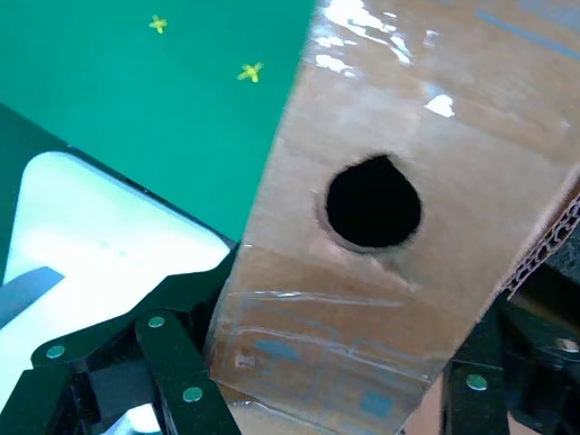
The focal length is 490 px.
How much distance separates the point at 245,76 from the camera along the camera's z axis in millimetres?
311

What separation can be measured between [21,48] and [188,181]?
0.148m

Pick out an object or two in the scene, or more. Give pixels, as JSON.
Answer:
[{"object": "box", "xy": [408, 105]}]

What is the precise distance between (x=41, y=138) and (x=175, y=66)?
144 millimetres

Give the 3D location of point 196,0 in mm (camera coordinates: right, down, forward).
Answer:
(-56, -130, 300)

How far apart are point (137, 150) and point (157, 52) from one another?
7.4 cm

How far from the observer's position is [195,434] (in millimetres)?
81

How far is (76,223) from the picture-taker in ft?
1.341

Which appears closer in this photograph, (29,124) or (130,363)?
(130,363)

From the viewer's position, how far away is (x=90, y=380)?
0.102 m

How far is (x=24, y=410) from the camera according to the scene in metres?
0.087

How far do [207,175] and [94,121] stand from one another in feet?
0.302

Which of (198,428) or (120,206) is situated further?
(120,206)

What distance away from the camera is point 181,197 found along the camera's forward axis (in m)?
0.367

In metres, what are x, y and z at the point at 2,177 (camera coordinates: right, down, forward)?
(-0.244, -0.034, 0.422)

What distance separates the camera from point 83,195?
1.289 feet

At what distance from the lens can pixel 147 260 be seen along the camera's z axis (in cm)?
40.3
